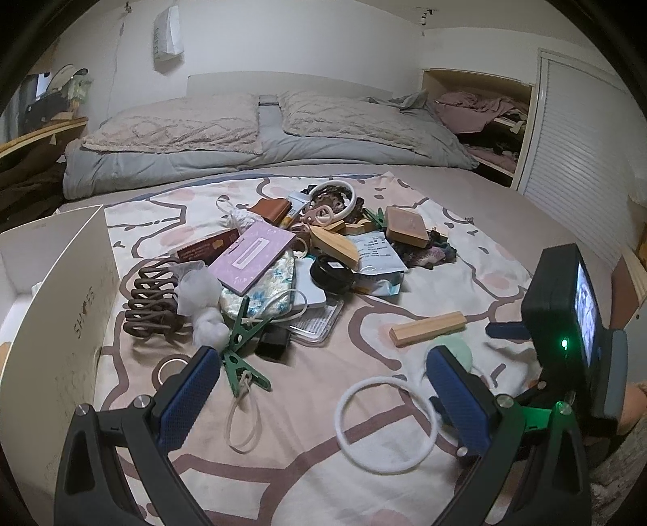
- Between the surface at (x=246, y=159) and the surface at (x=510, y=221), what's the distance? Use a full sentence.
- Measured in 3D, the distance from the surface at (x=246, y=159) to the surface at (x=510, y=221) is 87.7 cm.
- does the camera sit more than 70 cm from the surface at (x=398, y=167)
- yep
- How far is it from the surface at (x=462, y=261) over to the surface at (x=398, y=167)? Use a full sentence.
- The distance from the surface at (x=462, y=261) to the surface at (x=398, y=167) is 71.5 cm.
- I need to know: is the surface at (x=230, y=335) over 42 cm from the camera?
- nope
- For this photo, is the surface at (x=246, y=159) or the surface at (x=346, y=115) closer to the camera? Use a full sentence.
- The surface at (x=246, y=159) and the surface at (x=346, y=115) differ in depth, and the closer of them is the surface at (x=246, y=159).
- Find the distance between the surface at (x=244, y=132) and the surface at (x=230, y=335). Use a full sentence.
- The actual distance between the surface at (x=244, y=132) and the surface at (x=230, y=335) is close to 79.4 cm.
- Find the depth of the surface at (x=462, y=261). Use a full sentence.
- The camera sees the surface at (x=462, y=261) at a depth of 35.9 cm.
- In this image, which is closer: the surface at (x=510, y=221) or the surface at (x=244, y=132)? Use a full sentence.
- Of the surface at (x=510, y=221) and the surface at (x=244, y=132), the shallower in depth is the surface at (x=510, y=221).
